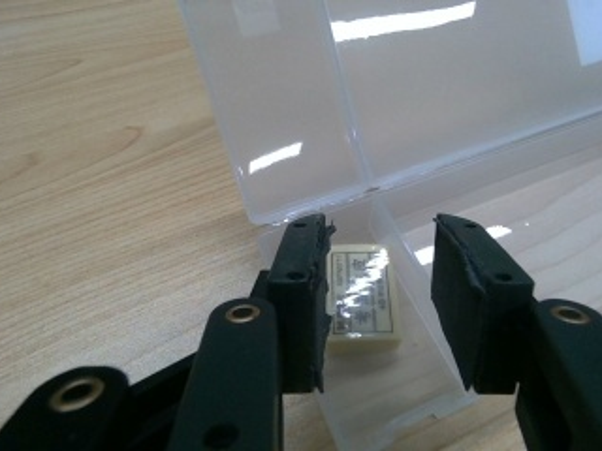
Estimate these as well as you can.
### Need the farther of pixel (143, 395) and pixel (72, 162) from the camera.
pixel (72, 162)

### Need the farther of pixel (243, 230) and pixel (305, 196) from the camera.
pixel (243, 230)

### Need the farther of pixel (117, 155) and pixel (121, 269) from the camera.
pixel (117, 155)

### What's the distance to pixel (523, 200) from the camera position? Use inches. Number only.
6.2

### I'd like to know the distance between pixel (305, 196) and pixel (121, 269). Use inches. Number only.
2.8

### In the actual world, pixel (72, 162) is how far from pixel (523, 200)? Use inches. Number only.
7.4

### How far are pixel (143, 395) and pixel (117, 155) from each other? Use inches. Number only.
5.6

